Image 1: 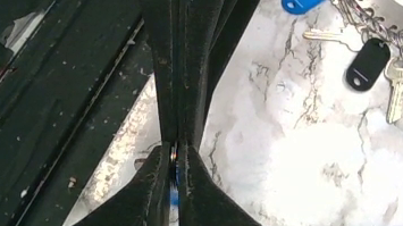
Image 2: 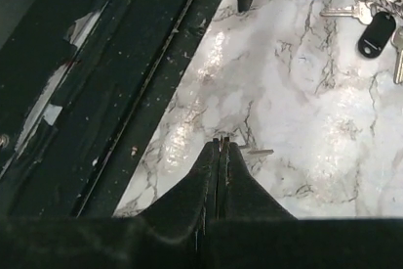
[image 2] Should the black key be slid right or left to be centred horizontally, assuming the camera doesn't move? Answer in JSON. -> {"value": "left"}
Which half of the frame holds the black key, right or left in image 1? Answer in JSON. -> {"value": "right"}
